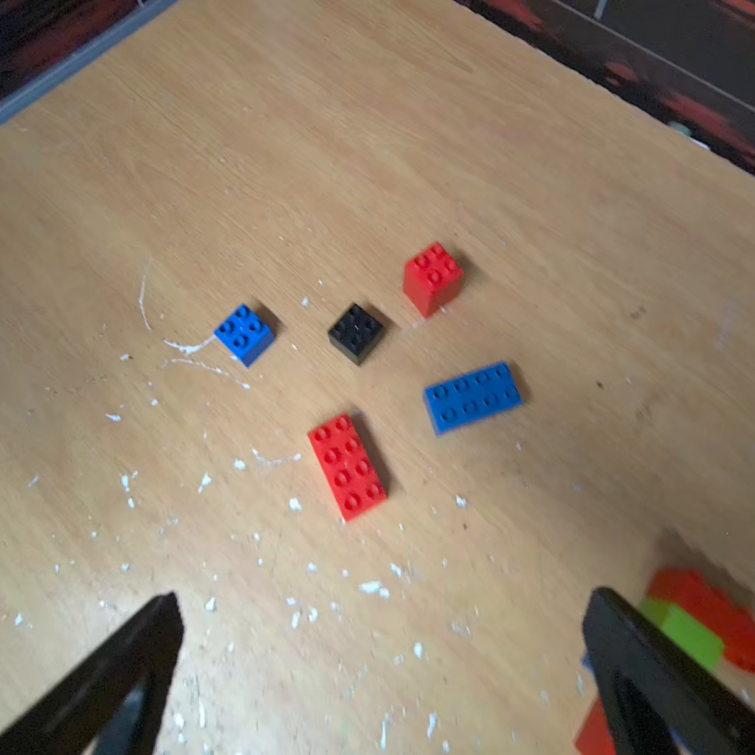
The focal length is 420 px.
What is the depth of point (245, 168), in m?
0.401
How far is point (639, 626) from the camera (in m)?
0.079
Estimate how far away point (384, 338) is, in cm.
33.7
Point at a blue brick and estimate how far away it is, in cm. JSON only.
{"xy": [479, 394], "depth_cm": 29.9}
